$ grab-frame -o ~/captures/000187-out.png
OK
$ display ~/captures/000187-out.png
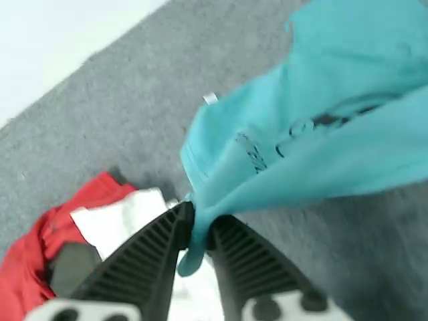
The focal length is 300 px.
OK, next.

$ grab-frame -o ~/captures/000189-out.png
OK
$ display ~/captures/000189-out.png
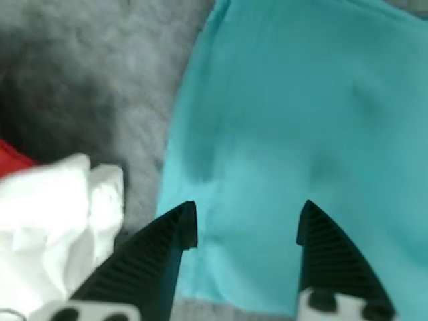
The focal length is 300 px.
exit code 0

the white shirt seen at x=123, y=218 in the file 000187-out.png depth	30.2 centimeters.
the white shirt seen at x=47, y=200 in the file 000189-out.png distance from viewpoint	12.0 centimeters.
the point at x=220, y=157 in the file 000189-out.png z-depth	14.7 centimeters.
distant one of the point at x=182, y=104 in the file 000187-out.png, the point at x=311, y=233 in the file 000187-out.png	The point at x=182, y=104 in the file 000187-out.png.
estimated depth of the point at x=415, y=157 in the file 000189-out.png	15.0 centimeters.
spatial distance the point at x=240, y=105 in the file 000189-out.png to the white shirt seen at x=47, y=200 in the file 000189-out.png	8.9 centimeters.
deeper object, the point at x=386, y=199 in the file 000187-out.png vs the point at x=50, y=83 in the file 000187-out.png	The point at x=50, y=83 in the file 000187-out.png.
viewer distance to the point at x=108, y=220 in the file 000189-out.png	14.9 centimeters.
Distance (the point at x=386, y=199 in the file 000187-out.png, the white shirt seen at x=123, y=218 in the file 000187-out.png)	25.1 centimeters.
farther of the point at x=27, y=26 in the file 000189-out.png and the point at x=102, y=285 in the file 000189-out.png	The point at x=27, y=26 in the file 000189-out.png.
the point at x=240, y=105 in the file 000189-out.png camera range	13.7 centimeters.
